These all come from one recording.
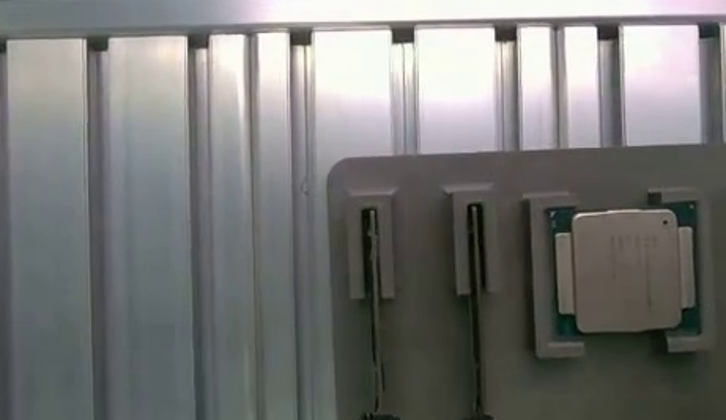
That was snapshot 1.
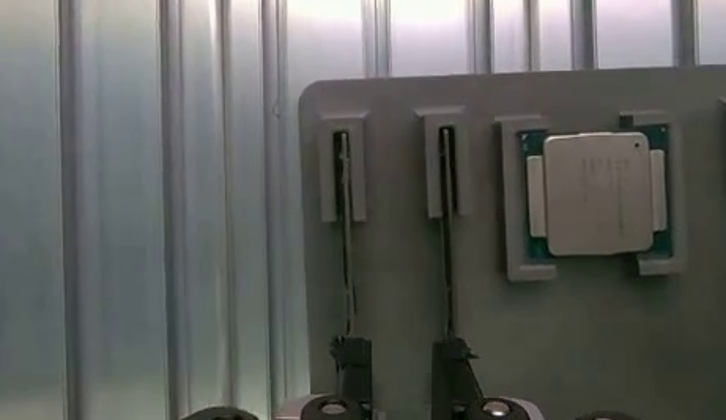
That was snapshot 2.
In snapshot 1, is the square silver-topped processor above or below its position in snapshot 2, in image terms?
below
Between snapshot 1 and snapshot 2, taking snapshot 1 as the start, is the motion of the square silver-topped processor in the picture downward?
no
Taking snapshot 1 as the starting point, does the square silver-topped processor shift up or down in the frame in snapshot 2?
up
